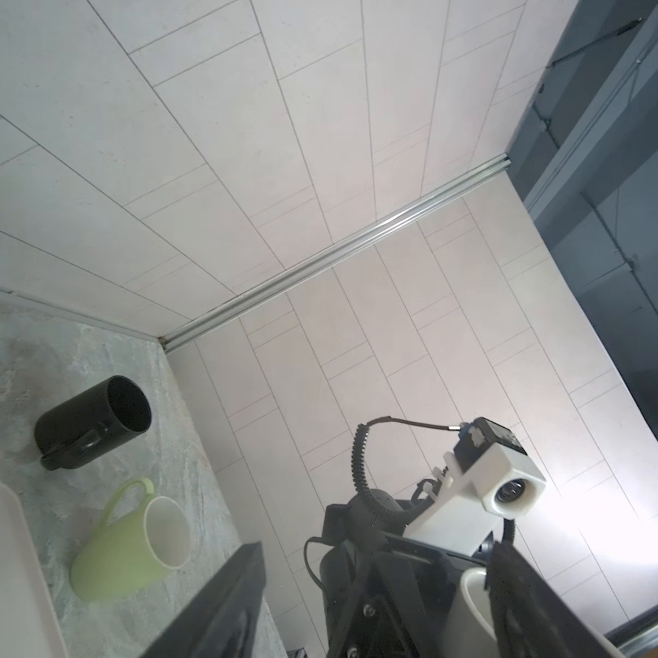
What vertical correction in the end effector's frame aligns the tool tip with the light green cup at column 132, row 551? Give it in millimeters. down by 278 mm
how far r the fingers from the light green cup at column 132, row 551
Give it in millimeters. around 437 mm
